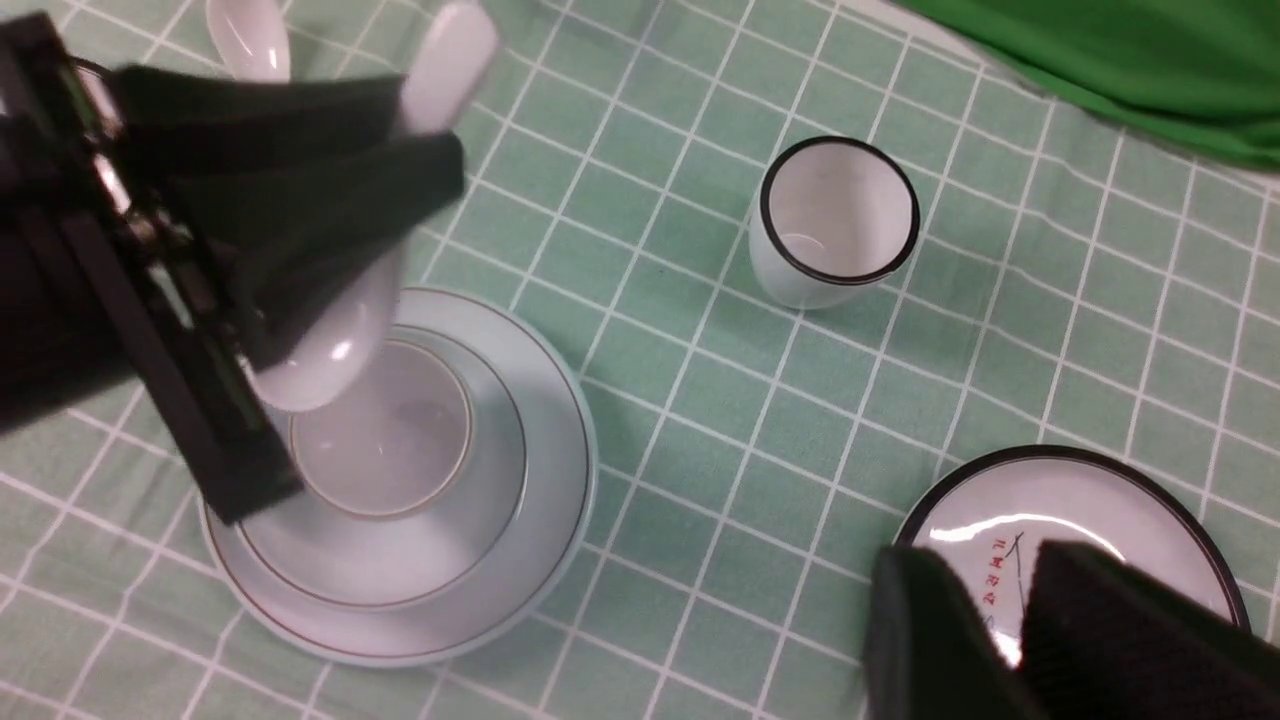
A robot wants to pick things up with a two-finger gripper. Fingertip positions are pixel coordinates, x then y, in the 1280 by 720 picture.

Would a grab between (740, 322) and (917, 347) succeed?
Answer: No

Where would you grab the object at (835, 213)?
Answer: [[741, 200], [883, 298]]

